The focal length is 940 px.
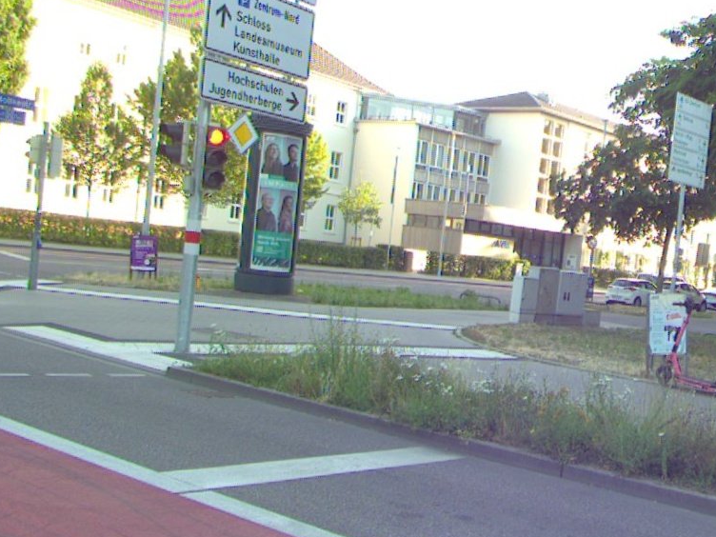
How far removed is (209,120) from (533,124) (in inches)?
1366

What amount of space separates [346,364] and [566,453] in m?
2.99

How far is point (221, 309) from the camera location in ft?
66.8

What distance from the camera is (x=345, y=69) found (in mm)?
79340

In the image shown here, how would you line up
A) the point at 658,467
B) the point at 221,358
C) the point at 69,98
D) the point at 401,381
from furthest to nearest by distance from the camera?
1. the point at 69,98
2. the point at 221,358
3. the point at 401,381
4. the point at 658,467

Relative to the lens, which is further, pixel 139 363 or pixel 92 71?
pixel 92 71

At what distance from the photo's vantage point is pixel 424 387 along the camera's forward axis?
9.83 meters

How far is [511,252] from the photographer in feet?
222

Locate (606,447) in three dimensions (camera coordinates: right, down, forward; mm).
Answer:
(2099, 1452, 7678)

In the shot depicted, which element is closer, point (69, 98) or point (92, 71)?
point (92, 71)

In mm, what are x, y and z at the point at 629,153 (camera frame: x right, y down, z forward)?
(10234, -4196, 34380)

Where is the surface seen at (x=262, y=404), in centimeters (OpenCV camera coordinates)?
(-97, 139, 1036)

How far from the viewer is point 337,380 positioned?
399 inches

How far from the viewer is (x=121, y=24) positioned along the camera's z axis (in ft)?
203

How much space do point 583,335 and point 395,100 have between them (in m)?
60.0

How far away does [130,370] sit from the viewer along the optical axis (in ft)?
39.0

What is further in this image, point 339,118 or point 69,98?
point 339,118

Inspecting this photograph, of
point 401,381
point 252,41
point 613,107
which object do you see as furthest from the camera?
point 613,107

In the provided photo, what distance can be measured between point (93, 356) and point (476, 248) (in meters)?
53.8

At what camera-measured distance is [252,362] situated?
11.3 metres

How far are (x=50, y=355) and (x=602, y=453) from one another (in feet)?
23.9

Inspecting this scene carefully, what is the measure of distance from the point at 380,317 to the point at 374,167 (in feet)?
183

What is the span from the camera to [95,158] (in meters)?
48.1
